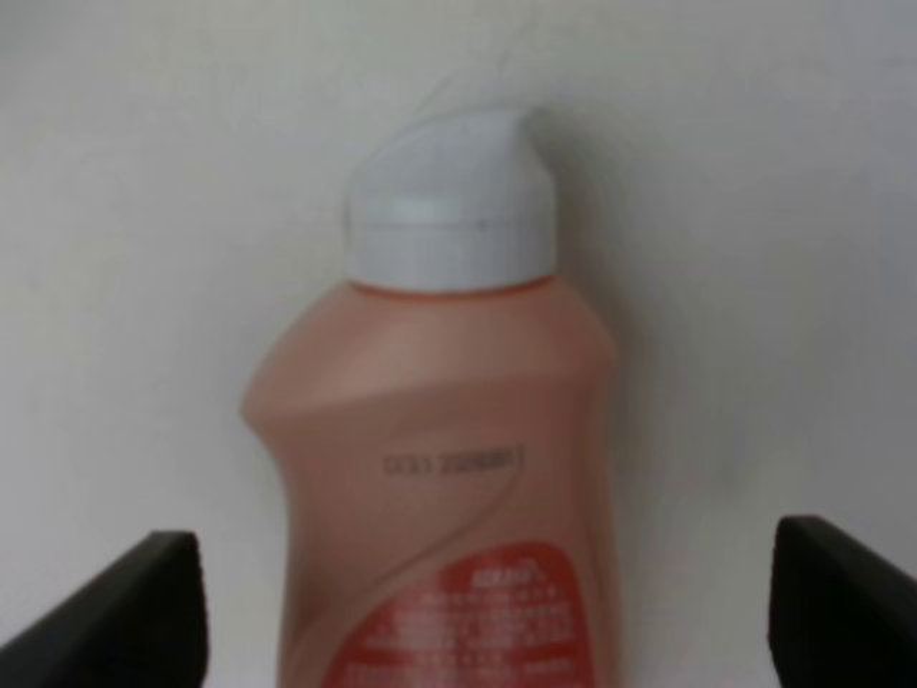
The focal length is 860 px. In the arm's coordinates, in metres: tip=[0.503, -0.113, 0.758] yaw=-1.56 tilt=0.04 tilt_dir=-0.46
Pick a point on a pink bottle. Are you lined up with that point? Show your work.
Pink bottle: at (446, 475)
Spot straight below the gripper: (492, 571)
Error right in the picture ~ -0.007 m
Error up in the picture ~ 0.016 m
Picture right, in the arm's axes = (cos(yaw), sin(yaw)) = (cos(-1.56), sin(-1.56)) = (0.011, -1.000)
Picture up, in the arm's axes = (-sin(yaw), cos(yaw)) = (1.000, 0.011)
Move = error right * picture right + error up * picture up = -0.007 * (0.011, -1.000) + 0.016 * (1.000, 0.011) = (0.016, 0.007) m
Target = tip + move = (0.503, -0.113) + (0.016, 0.007) = (0.519, -0.106) m
Length of the move = sqrt(0.016**2 + 0.007**2) = 0.017 m
Lined up (within 0.02 m)? 0.017 < 0.02, so yes
